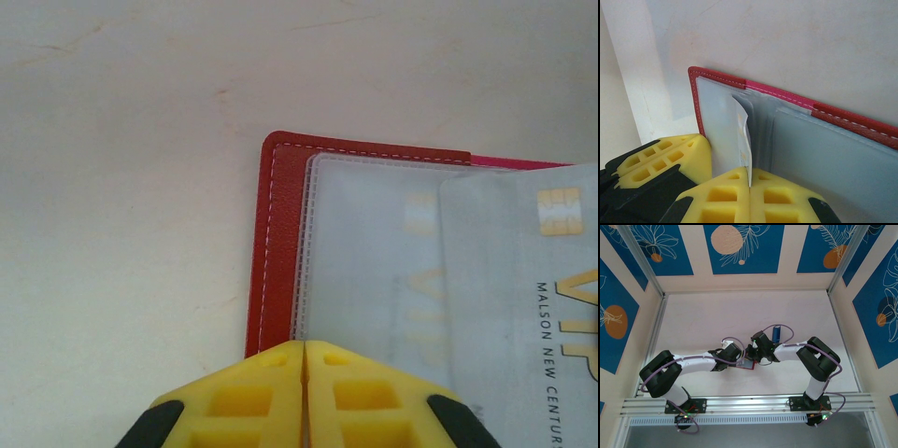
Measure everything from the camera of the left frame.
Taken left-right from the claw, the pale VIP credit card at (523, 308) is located 5.3 centimeters to the right.
